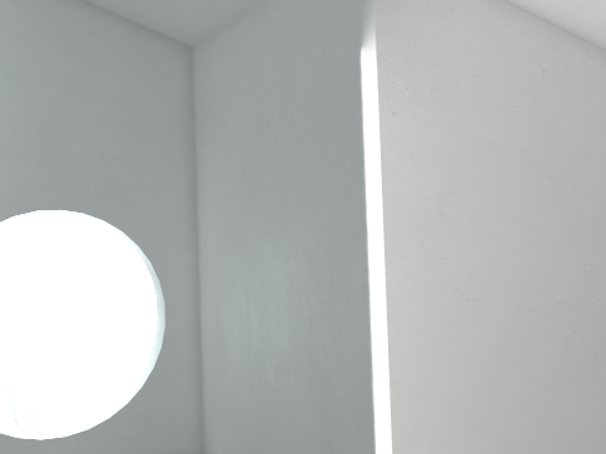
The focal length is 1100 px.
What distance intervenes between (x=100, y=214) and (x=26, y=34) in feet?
3.89

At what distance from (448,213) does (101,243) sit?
7.34 meters

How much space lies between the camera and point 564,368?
13.7 ft

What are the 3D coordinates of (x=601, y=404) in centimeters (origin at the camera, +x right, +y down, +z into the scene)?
(114, 68, 422)

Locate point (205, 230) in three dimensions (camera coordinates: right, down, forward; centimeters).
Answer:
(-59, 2, 690)

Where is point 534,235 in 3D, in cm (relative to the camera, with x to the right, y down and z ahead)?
(87, 4, 412)

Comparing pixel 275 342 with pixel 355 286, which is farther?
pixel 275 342

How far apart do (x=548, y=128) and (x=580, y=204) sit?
32 centimetres

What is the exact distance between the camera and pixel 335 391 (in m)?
4.56

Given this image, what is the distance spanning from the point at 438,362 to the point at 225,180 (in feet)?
8.50

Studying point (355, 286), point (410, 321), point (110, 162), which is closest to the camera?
point (410, 321)

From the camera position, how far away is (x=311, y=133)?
471 centimetres

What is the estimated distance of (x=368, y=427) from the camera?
4190mm

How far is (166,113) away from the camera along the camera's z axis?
7.08 metres

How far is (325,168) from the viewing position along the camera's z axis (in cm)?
455

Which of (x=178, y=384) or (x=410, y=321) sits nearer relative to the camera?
(x=410, y=321)

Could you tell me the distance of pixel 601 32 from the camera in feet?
13.2

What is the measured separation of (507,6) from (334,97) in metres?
0.79

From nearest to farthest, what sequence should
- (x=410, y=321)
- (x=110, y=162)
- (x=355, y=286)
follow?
(x=410, y=321) → (x=355, y=286) → (x=110, y=162)

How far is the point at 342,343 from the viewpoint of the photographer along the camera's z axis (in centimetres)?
444

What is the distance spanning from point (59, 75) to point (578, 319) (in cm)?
392

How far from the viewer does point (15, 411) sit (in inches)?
364

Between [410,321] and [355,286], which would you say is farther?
[355,286]
